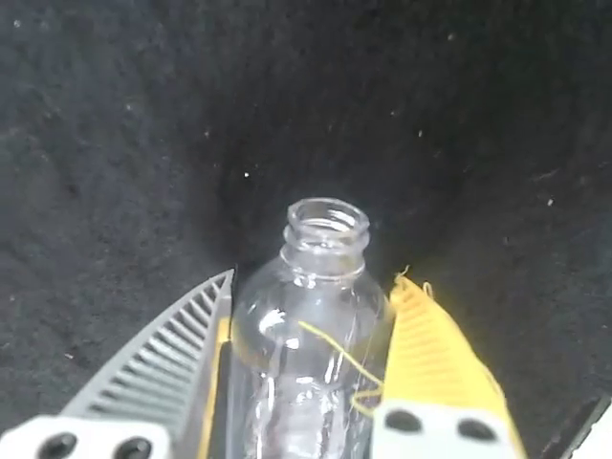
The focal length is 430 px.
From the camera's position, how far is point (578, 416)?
160mm

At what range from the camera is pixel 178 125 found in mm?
114

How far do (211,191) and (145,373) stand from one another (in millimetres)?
52

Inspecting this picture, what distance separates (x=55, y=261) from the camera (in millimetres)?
130

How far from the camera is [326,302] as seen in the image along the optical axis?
0.111 metres

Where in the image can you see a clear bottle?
(310,336)

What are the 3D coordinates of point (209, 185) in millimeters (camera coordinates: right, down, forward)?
(-24, -11, 121)

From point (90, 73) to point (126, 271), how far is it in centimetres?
5.7

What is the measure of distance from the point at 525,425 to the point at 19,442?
0.539 ft

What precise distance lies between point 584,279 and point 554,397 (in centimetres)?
4.9

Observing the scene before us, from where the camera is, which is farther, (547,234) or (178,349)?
(547,234)

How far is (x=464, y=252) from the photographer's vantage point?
131 millimetres

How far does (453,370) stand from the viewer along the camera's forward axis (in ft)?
0.306

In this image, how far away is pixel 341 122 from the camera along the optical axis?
0.115 meters

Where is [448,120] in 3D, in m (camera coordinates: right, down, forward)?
(0.041, -0.027, 0.115)

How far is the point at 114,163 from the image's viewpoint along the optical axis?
118 millimetres
